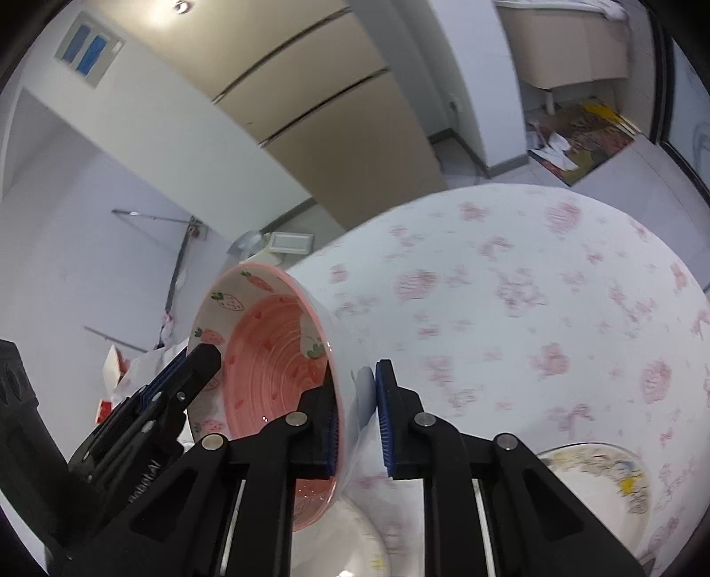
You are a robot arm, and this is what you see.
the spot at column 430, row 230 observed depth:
12.4 in
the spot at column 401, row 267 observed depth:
12.5 in
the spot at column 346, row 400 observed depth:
3.2 in
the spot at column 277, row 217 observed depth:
69.6 in
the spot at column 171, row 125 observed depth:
39.6 in
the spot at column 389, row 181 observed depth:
41.0 in
